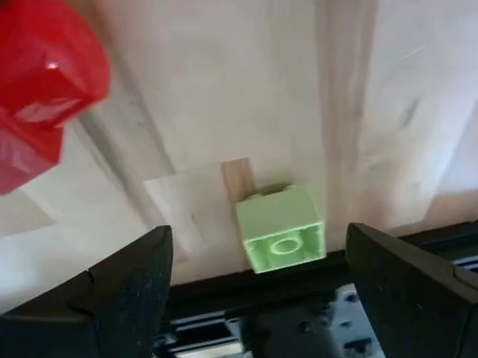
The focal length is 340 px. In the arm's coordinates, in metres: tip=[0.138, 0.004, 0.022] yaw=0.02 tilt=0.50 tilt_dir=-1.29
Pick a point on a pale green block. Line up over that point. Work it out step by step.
Pale green block: at (281, 229)
Going straight down, the gripper lands at: (248, 161)
Offset right in the picture ≈ 0.010 m
Offset up in the picture ≈ -0.017 m
Picture right, in the arm's axes = (cos(yaw), sin(yaw)) = (cos(0.02), sin(0.02)) = (1.000, 0.020)
Picture up, in the arm's axes = (-sin(yaw), cos(yaw)) = (-0.020, 1.000)
Move = offset right · picture right + offset up · picture up = 0.010 · (1.000, 0.020) + (-0.017) · (-0.020, 1.000) = (0.010, -0.017) m
New position = tip + move = (0.138, 0.004) + (0.010, -0.017) = (0.148, -0.013) m
Length of the move = √(0.010² + (-0.017)²) = 0.01972 m
Lined up already (within 0.02 m)? 0.01972 < 0.02, so yes
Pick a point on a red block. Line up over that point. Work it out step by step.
Red block: at (1, 76)
Going straight down, the gripper lands at: (248, 161)
Offset right in the picture ≈ -0.056 m
Offset up in the picture ≈ 0.058 m
Picture right, in the arm's axes = (cos(yaw), sin(yaw)) = (cos(0.02), sin(0.02)) = (1.000, 0.020)
Picture up, in the arm's axes = (-sin(yaw), cos(yaw)) = (-0.020, 1.000)
Move = offset right · picture right + offset up · picture up = -0.056 · (1.000, 0.020) + 0.058 · (-0.020, 1.000) = (-0.057, 0.057) m
New position = tip + move = (0.138, 0.004) + (-0.057, 0.057) = (0.081, 0.061) m
Length of the move = √((-0.057)² + 0.057²) = 0.081 m
Lined up already (within 0.02 m)? 0.081 ≥ 0.02, so no
